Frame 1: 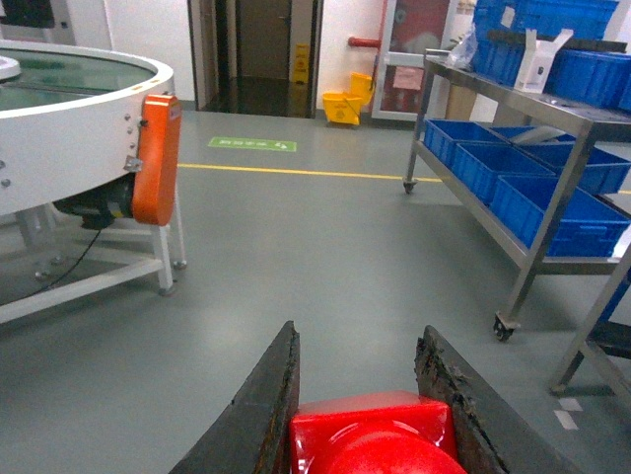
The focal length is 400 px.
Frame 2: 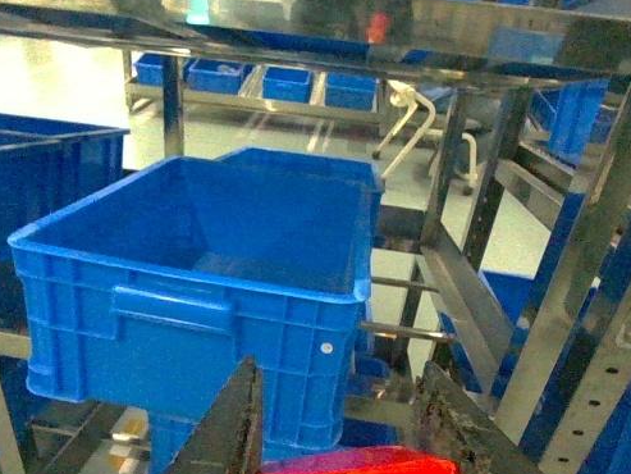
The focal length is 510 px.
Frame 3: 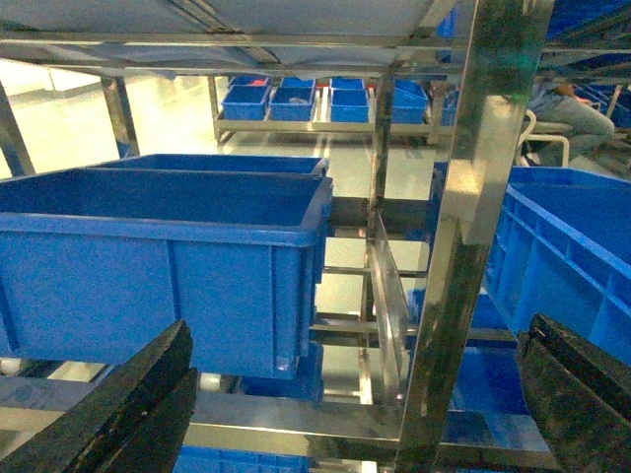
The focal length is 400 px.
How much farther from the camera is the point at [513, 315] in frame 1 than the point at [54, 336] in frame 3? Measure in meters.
1.13 m
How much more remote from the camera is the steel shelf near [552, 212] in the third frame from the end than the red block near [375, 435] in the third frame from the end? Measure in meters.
1.27 m
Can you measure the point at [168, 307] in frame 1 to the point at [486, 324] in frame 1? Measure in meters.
1.36 m
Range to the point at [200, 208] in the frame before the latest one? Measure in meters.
0.84 m
